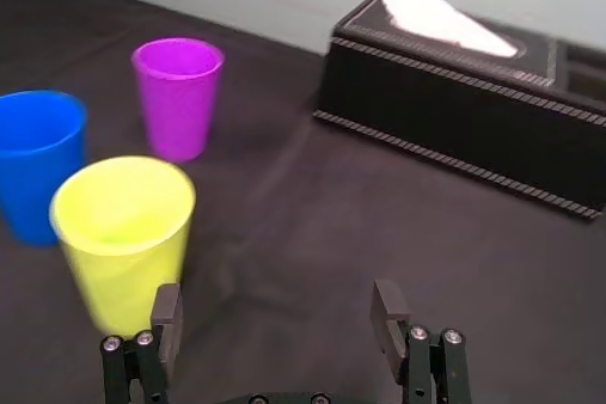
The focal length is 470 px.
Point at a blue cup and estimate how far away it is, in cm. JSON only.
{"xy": [24, 161], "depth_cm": 24.5}
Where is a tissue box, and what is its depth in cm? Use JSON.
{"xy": [458, 109], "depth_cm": 36.8}
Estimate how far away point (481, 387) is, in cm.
24.9
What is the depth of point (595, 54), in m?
0.410
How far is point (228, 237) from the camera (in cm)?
32.0
